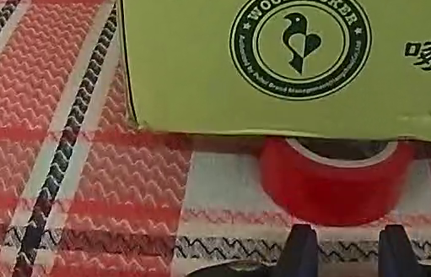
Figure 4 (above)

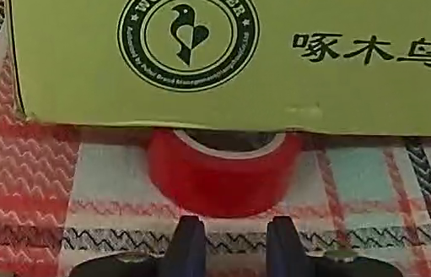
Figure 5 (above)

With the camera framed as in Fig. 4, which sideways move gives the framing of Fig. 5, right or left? right
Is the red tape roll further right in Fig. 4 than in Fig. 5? yes
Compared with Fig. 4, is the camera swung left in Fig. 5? no
